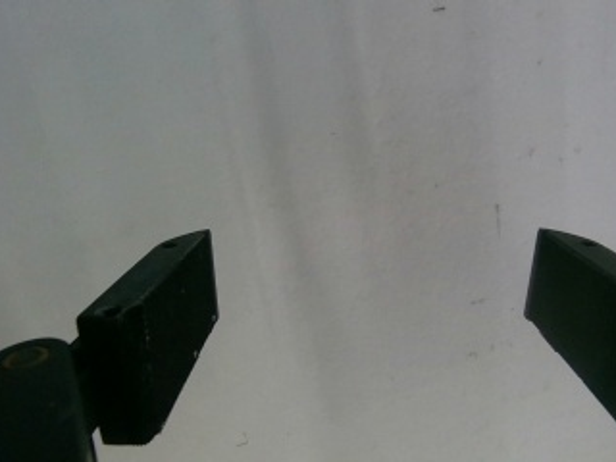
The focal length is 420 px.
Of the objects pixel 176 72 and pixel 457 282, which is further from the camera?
pixel 457 282

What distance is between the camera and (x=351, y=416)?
19.9 cm

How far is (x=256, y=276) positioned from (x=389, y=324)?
0.06m

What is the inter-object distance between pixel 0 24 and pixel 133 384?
148 millimetres

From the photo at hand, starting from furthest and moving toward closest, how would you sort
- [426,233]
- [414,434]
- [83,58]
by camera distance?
[414,434] → [426,233] → [83,58]

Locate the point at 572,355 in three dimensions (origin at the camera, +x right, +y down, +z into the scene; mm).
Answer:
(55, 26, 82)

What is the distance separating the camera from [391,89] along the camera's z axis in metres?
0.16

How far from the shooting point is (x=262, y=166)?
16.8 cm

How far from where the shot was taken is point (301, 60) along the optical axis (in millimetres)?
158

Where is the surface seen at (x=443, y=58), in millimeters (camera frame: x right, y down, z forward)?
(54, -68, 161)

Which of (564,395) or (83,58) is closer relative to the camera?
(83,58)

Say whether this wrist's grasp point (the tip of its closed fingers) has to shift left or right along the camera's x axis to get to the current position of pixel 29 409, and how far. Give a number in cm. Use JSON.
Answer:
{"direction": "left", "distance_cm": 5.1}

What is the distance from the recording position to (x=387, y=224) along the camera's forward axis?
17.6 cm

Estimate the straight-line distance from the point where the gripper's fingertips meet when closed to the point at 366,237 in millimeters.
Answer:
67

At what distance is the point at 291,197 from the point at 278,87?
43 millimetres

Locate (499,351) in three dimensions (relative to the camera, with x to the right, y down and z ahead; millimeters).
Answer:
(92, 58, 196)

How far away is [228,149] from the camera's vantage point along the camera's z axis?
6.50 inches

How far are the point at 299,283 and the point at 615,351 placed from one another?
12.5cm

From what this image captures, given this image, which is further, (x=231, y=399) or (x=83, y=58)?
(x=231, y=399)

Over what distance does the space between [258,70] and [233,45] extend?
0.01m

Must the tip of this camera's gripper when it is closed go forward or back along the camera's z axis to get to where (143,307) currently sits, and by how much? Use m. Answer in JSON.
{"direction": "back", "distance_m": 0.043}

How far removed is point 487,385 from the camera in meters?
0.20

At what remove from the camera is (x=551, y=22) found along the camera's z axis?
160mm

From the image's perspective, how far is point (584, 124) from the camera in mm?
171

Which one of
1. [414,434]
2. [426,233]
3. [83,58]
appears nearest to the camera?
[83,58]

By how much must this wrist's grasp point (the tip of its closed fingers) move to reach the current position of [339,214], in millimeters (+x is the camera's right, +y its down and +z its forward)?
(-3, -13, 63)

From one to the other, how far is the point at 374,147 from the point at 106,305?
0.410 feet
